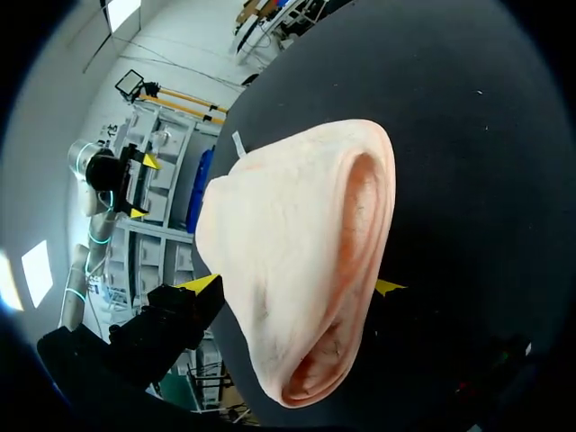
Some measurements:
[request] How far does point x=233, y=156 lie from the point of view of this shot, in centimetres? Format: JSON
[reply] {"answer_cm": 41.8}
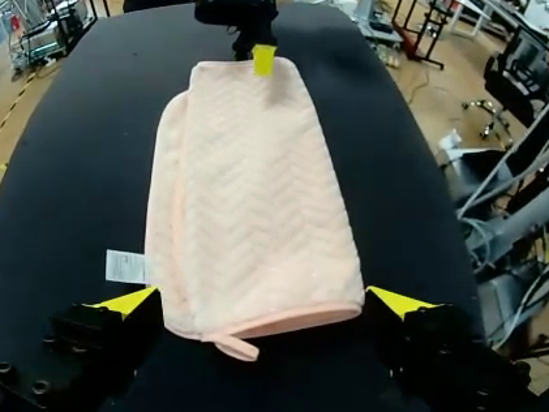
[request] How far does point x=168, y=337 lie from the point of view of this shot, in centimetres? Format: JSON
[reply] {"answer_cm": 22.5}
